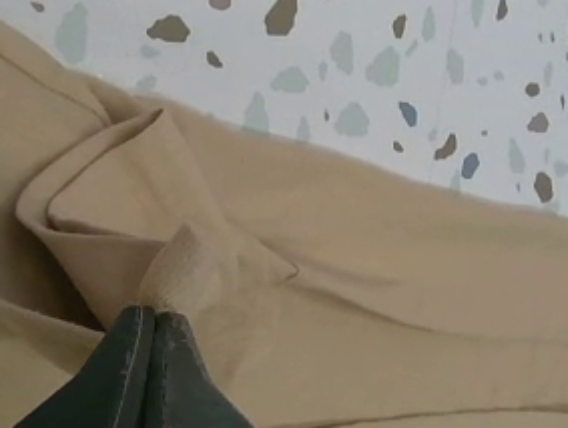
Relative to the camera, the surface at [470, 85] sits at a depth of 42.4 centimetres.
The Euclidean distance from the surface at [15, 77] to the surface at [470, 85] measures 25.4 centimetres.
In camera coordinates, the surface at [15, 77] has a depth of 25.4 centimetres.
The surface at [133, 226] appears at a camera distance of 27.9 centimetres.
